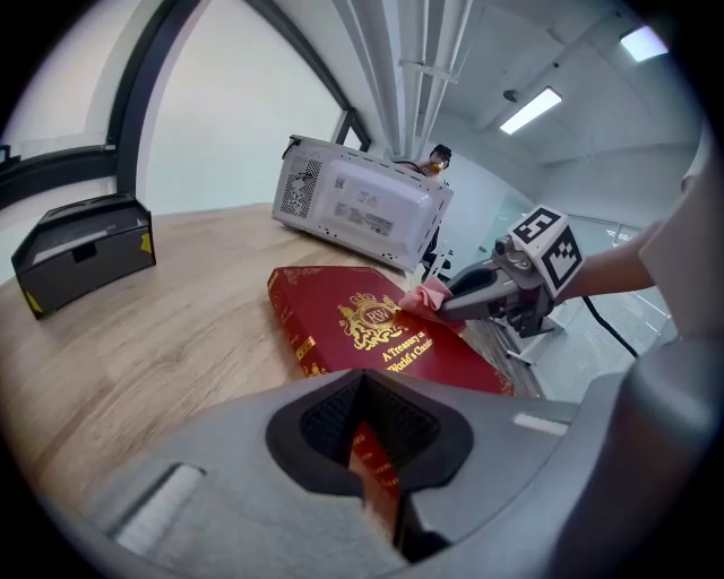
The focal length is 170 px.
### how far is it the red book located at (373, 328) to the microwave located at (356, 202)
A. 0.20 m
B. 0.31 m
C. 0.49 m
B

### Which of the microwave located at (356, 202) and point (356, 250) is at the front, depth-wise?
A. the microwave located at (356, 202)
B. point (356, 250)
A

### Quick one: depth of point (328, 261)?
A. 0.38 m
B. 0.27 m
C. 0.53 m
A

### quick q: point (437, 144) farther from cam than point (428, 346)?
A. No
B. Yes
B

### I need to know: is point (303, 373) nearer the camera than the red book located at (373, 328) is?
A. Yes
B. No
A

